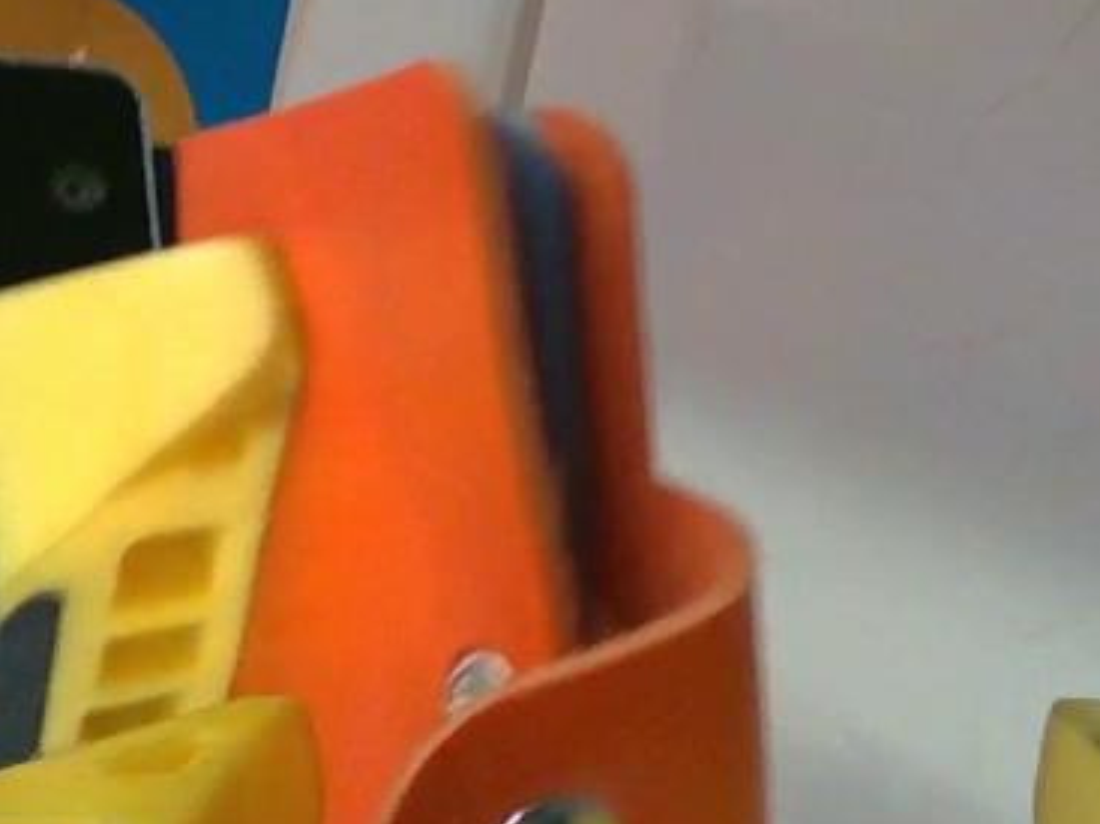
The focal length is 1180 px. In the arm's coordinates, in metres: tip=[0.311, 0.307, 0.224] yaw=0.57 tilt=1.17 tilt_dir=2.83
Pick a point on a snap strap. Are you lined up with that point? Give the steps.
Snap strap: at (669, 663)
Going straight down, the gripper lands at: (679, 753)
Offset right in the picture ~ 0.013 m
Offset up in the picture ~ 0.007 m
Picture right, in the arm's axes = (cos(yaw), sin(yaw)) = (cos(0.57), sin(0.57)) = (0.842, 0.540)
Picture up, in the arm's axes = (-sin(yaw), cos(yaw)) = (-0.540, 0.842)
Move = offset right * picture right + offset up * picture up = 0.013 * (0.842, 0.540) + 0.007 * (-0.540, 0.842) = (0.007, 0.013) m
Goal = tip + move = (0.311, 0.307) + (0.007, 0.013) = (0.318, 0.320) m
Distance to move = sqrt(0.007**2 + 0.013**2) = 0.015 m
Lined up (within 0.02 m)? 0.015 < 0.02, so yes
